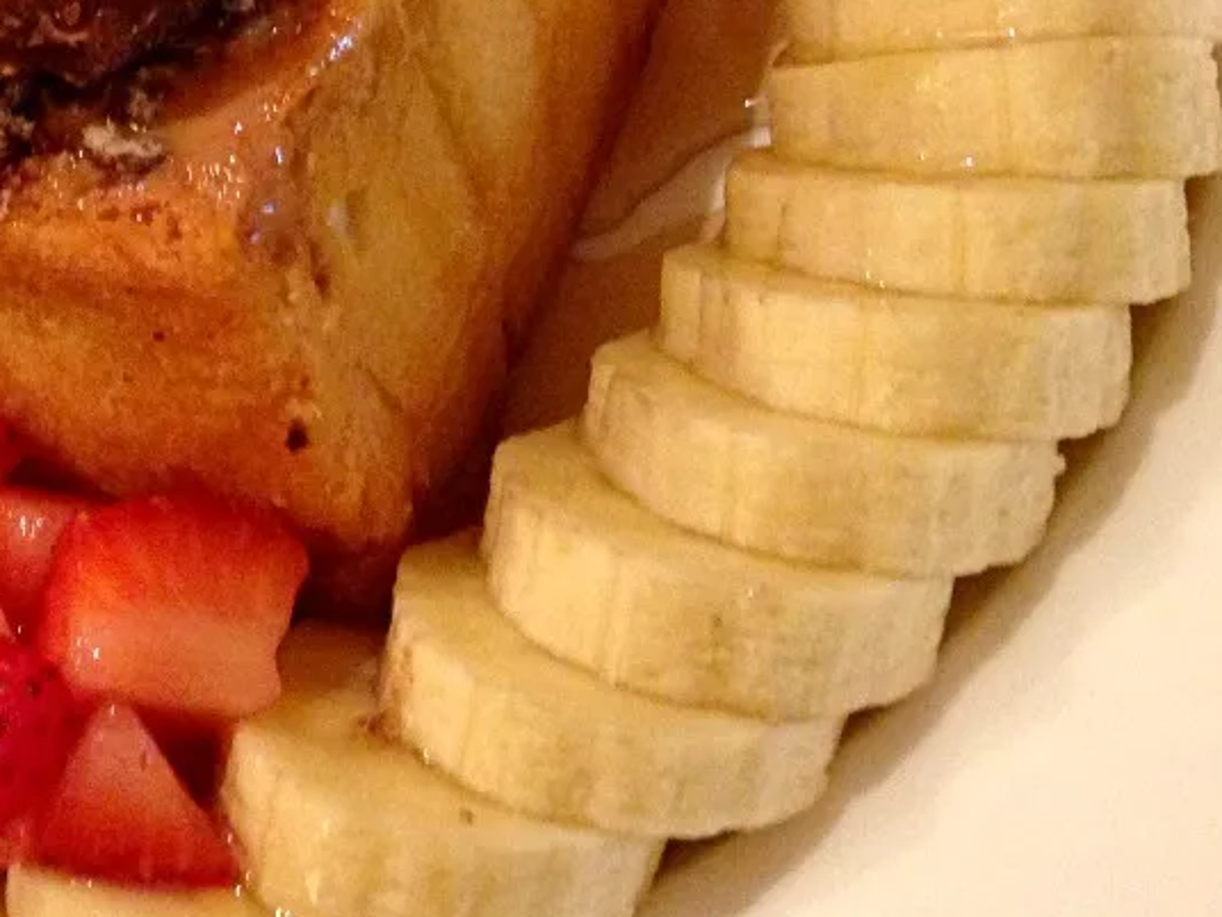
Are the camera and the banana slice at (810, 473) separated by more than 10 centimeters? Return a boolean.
true
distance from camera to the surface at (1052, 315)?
22.3 centimeters or so.
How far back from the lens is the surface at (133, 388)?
Roughly 23.4 centimeters from the viewpoint.
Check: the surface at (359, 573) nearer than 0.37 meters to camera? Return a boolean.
true
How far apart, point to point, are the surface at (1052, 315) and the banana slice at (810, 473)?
Straight line: 2.1 centimeters.
